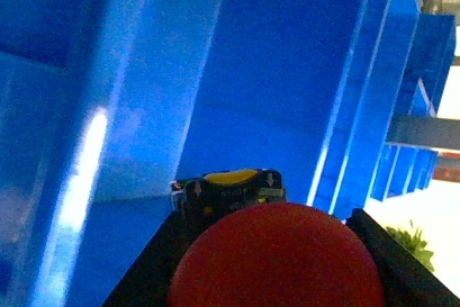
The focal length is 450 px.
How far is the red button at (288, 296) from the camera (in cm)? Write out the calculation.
True size ≈ 3.5 cm
Edges: (169, 296), (382, 296)
Size in pixels = 382 - 169 = 213 px
Depth = focal length · true size / size in pixels = 450 · 3.5 / 213 = 7.4 cm
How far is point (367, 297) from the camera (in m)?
0.073
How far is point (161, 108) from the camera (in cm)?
49.7
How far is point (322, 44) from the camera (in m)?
0.494
